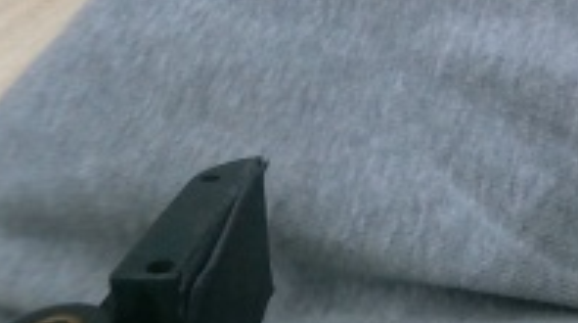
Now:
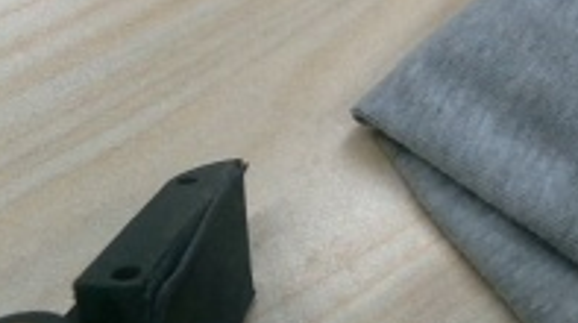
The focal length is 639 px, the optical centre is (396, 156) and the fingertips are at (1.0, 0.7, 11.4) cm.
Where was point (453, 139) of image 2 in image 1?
out of view
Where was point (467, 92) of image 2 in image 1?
out of view
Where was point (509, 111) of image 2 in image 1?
[8, 218]
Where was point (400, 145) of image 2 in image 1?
out of view
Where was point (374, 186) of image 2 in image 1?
out of view
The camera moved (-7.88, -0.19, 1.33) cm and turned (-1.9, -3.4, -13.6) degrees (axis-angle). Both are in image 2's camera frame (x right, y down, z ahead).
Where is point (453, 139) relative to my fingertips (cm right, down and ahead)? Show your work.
Same point in image 1: out of view, so can't triangulate
Depth: about 10.8 cm
Right of the camera = (x - centre x) * depth / focal length = (453 - 396) * 10.8 / 639 = 1.0 cm
Down from the camera = (y - centre y) * depth / focal length = (139 - 156) * 10.8 / 639 = -0.3 cm
Offset = (right, down, depth) - fingertips = (1.0, -0.3, 10.8) - (1.0, 0.7, 11.4) = (0.0, -1.0, -0.6) cm
Between the fingers? maybe
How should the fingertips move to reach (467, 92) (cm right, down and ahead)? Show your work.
Same point in image 1: out of view, so can't triangulate
Depth: about 10.7 cm
Right of the camera = (x - centre x) * depth / focal length = (467 - 396) * 10.7 / 639 = 1.2 cm
Down from the camera = (y - centre y) * depth / focal length = (92 - 156) * 10.7 / 639 = -1.1 cm
Offset = (right, down, depth) - fingertips = (1.2, -1.1, 10.7) - (1.0, 0.7, 11.4) = (0.2, -1.8, -0.7) cm
Between the fingers? no
